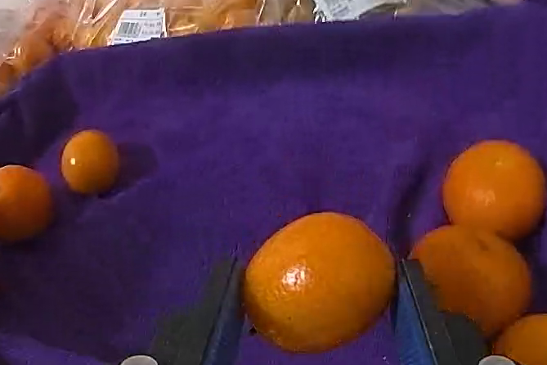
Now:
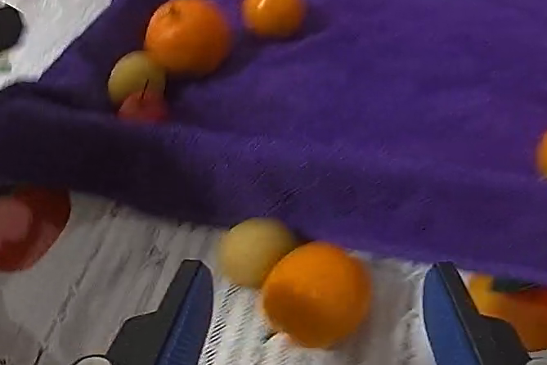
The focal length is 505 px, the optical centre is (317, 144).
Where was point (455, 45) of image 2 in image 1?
[267, 182]
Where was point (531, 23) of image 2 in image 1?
[362, 136]
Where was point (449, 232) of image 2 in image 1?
out of view
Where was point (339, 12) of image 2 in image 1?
[163, 152]
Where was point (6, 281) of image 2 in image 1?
out of view
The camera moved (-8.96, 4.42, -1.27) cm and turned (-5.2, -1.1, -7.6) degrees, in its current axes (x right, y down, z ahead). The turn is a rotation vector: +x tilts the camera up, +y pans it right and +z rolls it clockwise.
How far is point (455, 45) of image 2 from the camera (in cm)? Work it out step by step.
Same point in image 1: (267, 182)
Lens distortion: too large to triangulate
Depth ≈ 24.7 cm
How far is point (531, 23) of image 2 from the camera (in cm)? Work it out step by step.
Same point in image 1: (362, 136)
Lens distortion: too large to triangulate
Depth ≈ 25.5 cm
